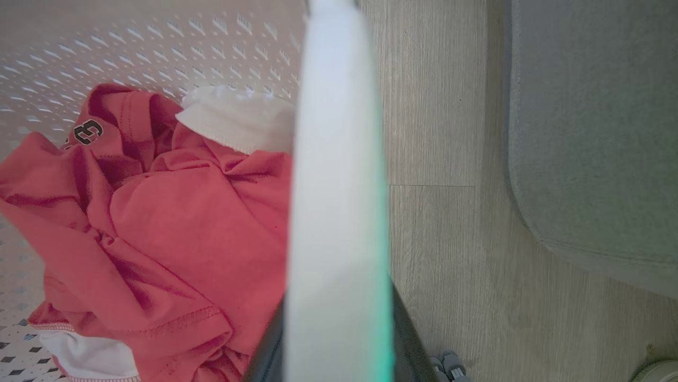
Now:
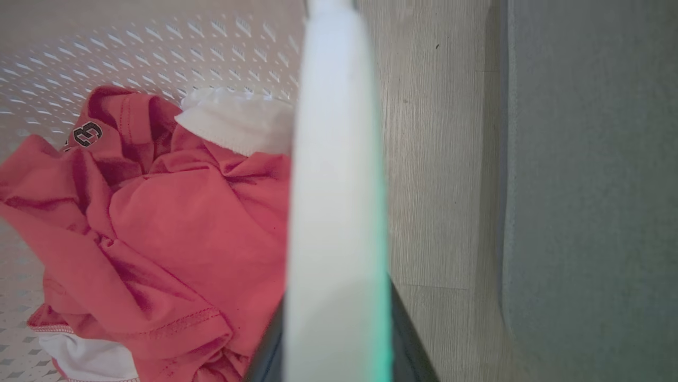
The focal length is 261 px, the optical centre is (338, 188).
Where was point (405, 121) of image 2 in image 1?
[407, 17]
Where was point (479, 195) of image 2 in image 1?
[484, 87]
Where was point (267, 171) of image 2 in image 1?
moved
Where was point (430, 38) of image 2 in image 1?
out of view
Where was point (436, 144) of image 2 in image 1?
[439, 39]
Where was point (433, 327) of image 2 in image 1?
[438, 217]
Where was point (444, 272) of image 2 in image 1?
[449, 165]
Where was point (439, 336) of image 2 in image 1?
[444, 225]
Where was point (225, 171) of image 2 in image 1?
moved
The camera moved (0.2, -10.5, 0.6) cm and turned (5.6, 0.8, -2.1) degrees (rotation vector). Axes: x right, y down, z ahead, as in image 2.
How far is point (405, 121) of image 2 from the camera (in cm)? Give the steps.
In image 1: (407, 17)
Lens distortion: small
With the camera's turn undone = (407, 17) rotated by (-5.6, -0.8, 2.1) degrees = (405, 54)
Disparity in y = 54 - 121 = -67 px
Pixels from centre = 54 - 188 = -134 px
Depth = (focal length × move down - pixels from centre × move ahead) / disparity = (261 × (-10.5) - (-134) × 0.6) / (-67) = (-2740.5 - (-80.4)) / (-67) = -2660.1 / (-67) = 39.7 cm
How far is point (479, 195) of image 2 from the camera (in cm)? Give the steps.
In image 1: (484, 87)
Lens distortion: small
With the camera's turn undone = (484, 87) rotated by (-5.6, -0.8, 2.1) degrees = (478, 121)
Disparity in y = 121 - 195 = -74 px
Pixels from centre = 121 - 188 = -67 px
Depth = (focal length × move down - pixels from centre × move ahead) / disparity = (261 × (-10.5) - (-67) × 0.6) / (-74) = (-2740.5 - (-40.2)) / (-74) = -2700.3 / (-74) = 36.5 cm
